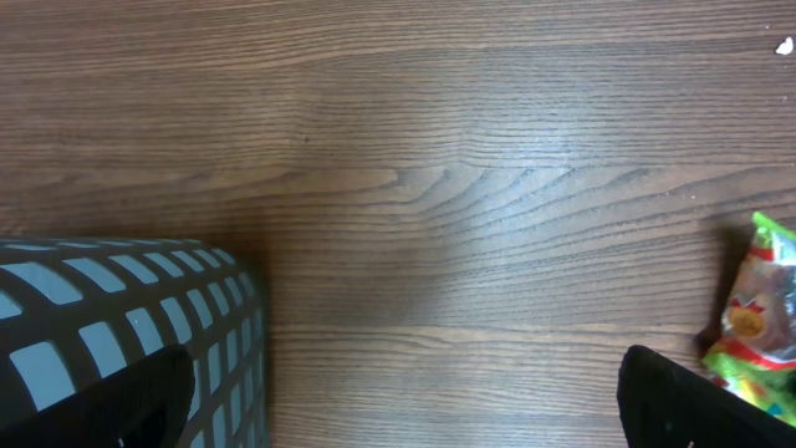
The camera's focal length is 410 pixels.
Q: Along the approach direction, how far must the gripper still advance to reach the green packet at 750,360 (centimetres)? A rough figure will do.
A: 14 cm
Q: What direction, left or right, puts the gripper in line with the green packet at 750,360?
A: Right
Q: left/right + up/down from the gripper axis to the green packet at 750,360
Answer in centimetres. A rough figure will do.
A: 25 cm right / 14 cm down
